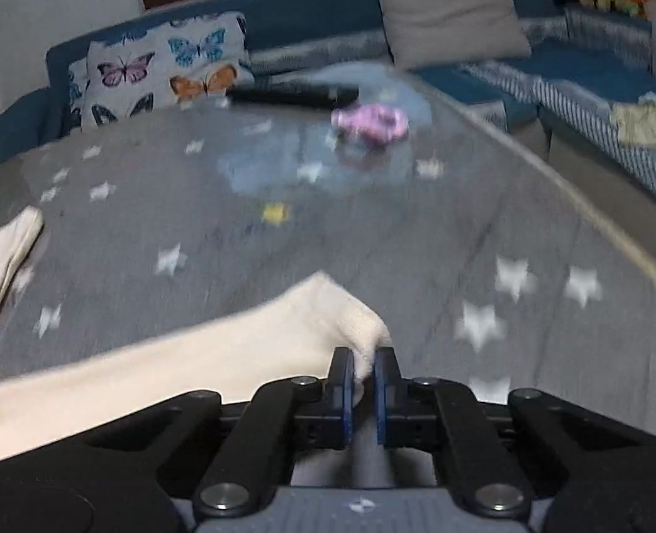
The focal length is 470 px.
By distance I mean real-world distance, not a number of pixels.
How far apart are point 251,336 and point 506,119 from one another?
4.451ft

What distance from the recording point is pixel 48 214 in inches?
14.21

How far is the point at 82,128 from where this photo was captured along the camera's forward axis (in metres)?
1.330

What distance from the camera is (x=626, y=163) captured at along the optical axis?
3.320 feet

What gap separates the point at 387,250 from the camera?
258mm

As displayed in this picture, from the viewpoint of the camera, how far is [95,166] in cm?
42.7

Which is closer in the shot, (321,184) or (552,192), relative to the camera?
(552,192)

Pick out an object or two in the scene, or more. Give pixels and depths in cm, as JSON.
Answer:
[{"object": "butterfly cushion", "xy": [161, 75], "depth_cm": 136.1}, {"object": "blue sofa", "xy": [614, 113], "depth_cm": 109.2}]

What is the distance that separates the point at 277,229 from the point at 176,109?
0.325 metres

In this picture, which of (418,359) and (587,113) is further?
(587,113)

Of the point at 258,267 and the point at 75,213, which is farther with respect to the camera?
the point at 75,213

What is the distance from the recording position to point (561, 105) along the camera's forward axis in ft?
4.052

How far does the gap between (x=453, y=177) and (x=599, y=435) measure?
0.872 ft

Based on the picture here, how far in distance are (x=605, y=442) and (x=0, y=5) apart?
2287 mm

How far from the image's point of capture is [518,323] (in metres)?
0.202

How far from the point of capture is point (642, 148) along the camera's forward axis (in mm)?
969

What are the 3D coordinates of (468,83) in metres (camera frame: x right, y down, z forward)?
(0.475, -0.624, 1.457)

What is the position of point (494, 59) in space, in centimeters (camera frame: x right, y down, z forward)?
(64.8, -81.8, 163.6)
